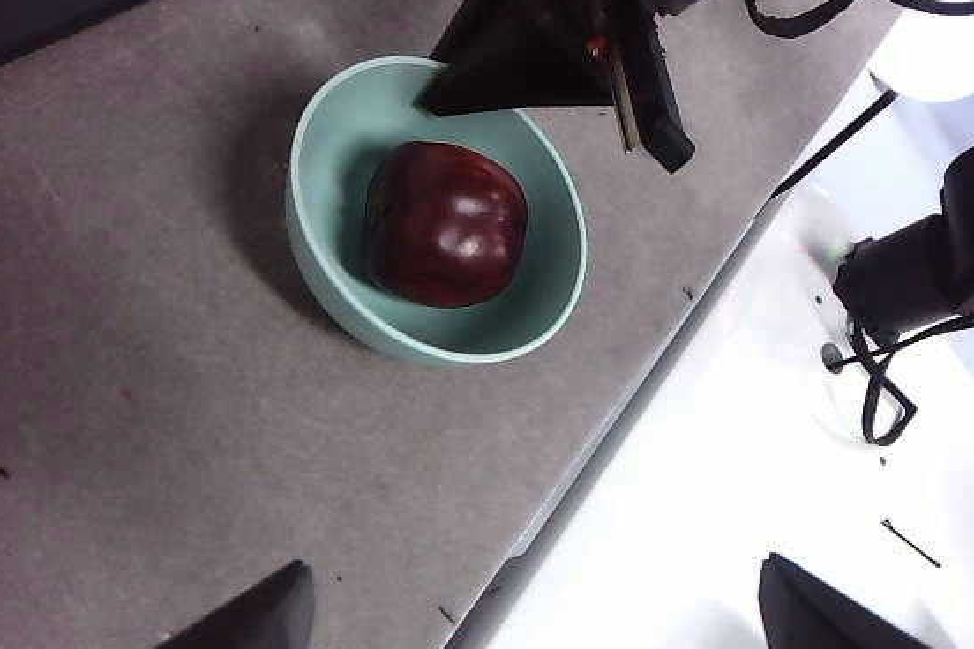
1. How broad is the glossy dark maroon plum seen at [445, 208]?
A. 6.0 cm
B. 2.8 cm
A
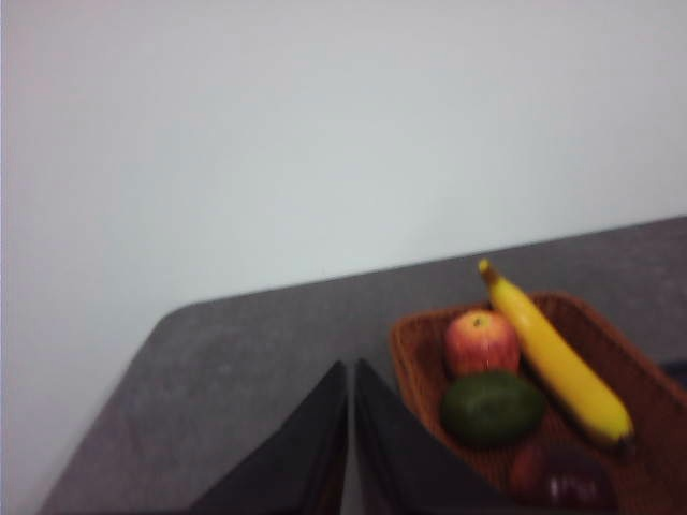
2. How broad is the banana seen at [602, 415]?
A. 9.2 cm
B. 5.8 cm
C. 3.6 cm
C
